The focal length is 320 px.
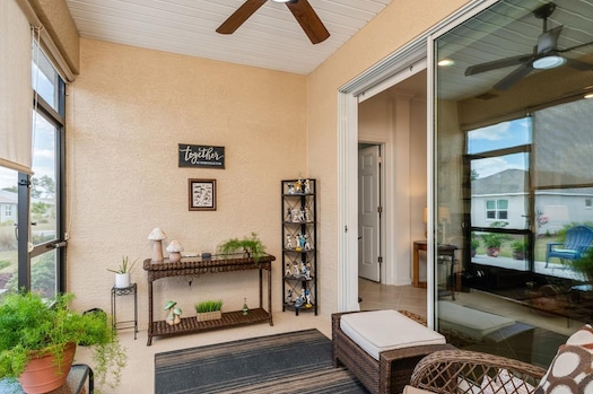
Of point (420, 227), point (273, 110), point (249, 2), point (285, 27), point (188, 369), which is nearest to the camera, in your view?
point (249, 2)

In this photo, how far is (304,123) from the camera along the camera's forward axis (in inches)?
153

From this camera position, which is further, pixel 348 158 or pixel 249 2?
pixel 348 158

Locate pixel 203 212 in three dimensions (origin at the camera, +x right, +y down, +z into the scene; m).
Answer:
(-1.01, 0.17, 3.37)

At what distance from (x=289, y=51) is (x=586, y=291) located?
2.99 m

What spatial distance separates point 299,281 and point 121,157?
2.37 meters

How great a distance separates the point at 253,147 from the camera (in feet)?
11.9

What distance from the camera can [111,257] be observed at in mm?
2999

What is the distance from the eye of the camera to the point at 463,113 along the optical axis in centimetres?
206

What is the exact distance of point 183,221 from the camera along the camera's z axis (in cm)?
329

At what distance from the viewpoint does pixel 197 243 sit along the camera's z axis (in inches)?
131

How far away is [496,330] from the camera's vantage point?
1875mm

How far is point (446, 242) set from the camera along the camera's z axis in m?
2.15

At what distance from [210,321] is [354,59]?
2.88 m

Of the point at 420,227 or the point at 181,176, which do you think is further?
the point at 420,227

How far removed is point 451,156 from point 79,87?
3.26 m

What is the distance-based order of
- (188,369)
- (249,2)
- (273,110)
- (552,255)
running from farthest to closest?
(273,110) → (188,369) → (249,2) → (552,255)

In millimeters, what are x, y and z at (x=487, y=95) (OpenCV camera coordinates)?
(1116, -596, 1908)

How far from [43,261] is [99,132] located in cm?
126

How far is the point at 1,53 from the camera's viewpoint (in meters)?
1.59

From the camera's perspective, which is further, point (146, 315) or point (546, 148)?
point (146, 315)

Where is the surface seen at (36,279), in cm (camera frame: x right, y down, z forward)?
(-194, 61, 227)

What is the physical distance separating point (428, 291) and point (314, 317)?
156cm
